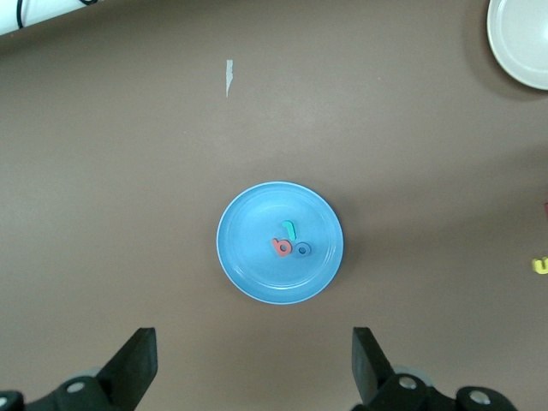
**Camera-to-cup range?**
Not in view

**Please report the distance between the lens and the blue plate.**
21.2 in

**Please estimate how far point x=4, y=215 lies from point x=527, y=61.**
33.8 in

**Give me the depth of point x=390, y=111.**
19.4 in

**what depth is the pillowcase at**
Not visible

